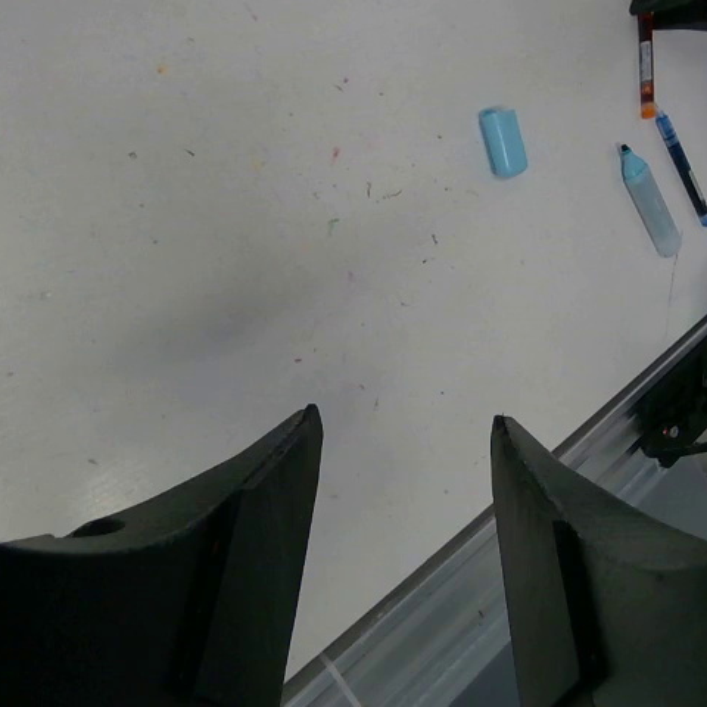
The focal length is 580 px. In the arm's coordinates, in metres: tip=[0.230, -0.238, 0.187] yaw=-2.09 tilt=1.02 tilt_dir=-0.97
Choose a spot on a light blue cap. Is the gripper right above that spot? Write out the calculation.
Light blue cap: pixel (498, 121)
Spot straight below the gripper: (223, 388)
Gap right in the picture ≈ 0.164 m
Gap up in the picture ≈ 0.168 m
Picture right, in the arm's axes = (cos(yaw), sin(yaw)) = (cos(-2.09), sin(-2.09)) = (-0.496, -0.868)
Picture up, in the arm's axes = (-sin(yaw), cos(yaw)) = (0.868, -0.496)
Move = gap right × picture right + gap up × picture up = 0.164 × (-0.496, -0.868) + 0.168 × (0.868, -0.496) = (0.064, -0.226) m
New position = tip + move = (0.230, -0.238) + (0.064, -0.226) = (0.294, -0.464) m
Length of the move = √(0.064² + (-0.226)²) = 0.235 m
Lined up (within 0.02 m)? 0.235 ≥ 0.02, so no
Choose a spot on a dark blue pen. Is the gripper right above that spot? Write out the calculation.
Dark blue pen: pixel (665, 125)
Spot straight below the gripper: (223, 388)
Gap right in the picture ≈ 0.351 m
Gap up in the picture ≈ 0.210 m
Picture right, in the arm's axes = (cos(yaw), sin(yaw)) = (cos(-2.09), sin(-2.09)) = (-0.496, -0.868)
Picture up, in the arm's axes = (-sin(yaw), cos(yaw)) = (0.868, -0.496)
Move = gap right × picture right + gap up × picture up = 0.351 × (-0.496, -0.868) + 0.210 × (0.868, -0.496) = (0.008, -0.409) m
New position = tip + move = (0.230, -0.238) + (0.008, -0.409) = (0.238, -0.647) m
Length of the move = √(0.008² + (-0.409)²) = 0.409 m
Lined up (within 0.02 m)? 0.409 ≥ 0.02, so no
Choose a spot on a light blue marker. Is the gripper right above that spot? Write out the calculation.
Light blue marker: pixel (635, 173)
Spot straight below the gripper: (223, 388)
Gap right in the picture ≈ 0.308 m
Gap up in the picture ≈ 0.162 m
Picture right, in the arm's axes = (cos(yaw), sin(yaw)) = (cos(-2.09), sin(-2.09)) = (-0.496, -0.868)
Picture up, in the arm's axes = (-sin(yaw), cos(yaw)) = (0.868, -0.496)
Move = gap right × picture right + gap up × picture up = 0.308 × (-0.496, -0.868) + 0.162 × (0.868, -0.496) = (-0.012, -0.348) m
New position = tip + move = (0.230, -0.238) + (-0.012, -0.348) = (0.218, -0.586) m
Length of the move = √((-0.012)² + (-0.348)²) = 0.348 m
Lined up (within 0.02 m)? 0.348 ≥ 0.02, so no
